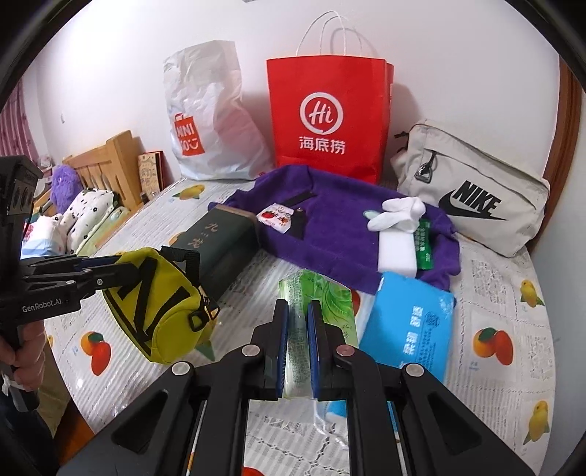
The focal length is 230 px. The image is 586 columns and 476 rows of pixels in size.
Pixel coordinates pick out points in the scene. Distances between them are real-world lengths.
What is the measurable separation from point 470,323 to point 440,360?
0.128 metres

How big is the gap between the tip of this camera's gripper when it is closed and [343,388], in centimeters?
6.9

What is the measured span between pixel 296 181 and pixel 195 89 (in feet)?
0.953

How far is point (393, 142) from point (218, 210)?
1.327 feet

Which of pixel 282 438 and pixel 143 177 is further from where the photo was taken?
pixel 143 177

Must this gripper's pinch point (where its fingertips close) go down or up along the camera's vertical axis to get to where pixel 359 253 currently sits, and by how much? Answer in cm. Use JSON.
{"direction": "up", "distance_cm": 3.0}

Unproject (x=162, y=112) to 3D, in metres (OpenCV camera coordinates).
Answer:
(-0.487, -0.492, 0.593)

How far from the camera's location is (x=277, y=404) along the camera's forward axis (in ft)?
0.584

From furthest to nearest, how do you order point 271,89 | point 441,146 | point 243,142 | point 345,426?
point 243,142, point 271,89, point 441,146, point 345,426

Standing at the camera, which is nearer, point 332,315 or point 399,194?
point 332,315

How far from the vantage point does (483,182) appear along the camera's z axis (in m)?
0.281

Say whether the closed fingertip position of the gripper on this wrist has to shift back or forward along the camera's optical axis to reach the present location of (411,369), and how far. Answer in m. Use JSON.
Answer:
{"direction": "back", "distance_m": 0.067}

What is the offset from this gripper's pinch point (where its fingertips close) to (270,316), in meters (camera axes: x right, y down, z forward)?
(-0.034, 0.043, 0.125)

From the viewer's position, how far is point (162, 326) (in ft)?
0.429

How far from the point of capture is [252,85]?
1.515ft

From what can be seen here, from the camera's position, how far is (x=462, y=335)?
212mm

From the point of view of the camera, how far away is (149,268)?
0.529ft

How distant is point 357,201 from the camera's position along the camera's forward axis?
412 mm

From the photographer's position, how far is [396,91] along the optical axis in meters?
0.371

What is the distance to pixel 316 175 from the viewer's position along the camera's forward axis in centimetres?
44.2

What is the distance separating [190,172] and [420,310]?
0.556 meters

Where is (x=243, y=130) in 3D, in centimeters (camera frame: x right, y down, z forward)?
(-11.4, -25.1, 41.8)

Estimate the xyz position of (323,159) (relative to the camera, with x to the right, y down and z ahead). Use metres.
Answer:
(0.051, -0.180, 0.425)

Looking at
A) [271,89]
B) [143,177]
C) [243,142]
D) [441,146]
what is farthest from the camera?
[143,177]

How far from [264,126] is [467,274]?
56.6 centimetres

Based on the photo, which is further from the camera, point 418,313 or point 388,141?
point 388,141

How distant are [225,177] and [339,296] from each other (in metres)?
0.425
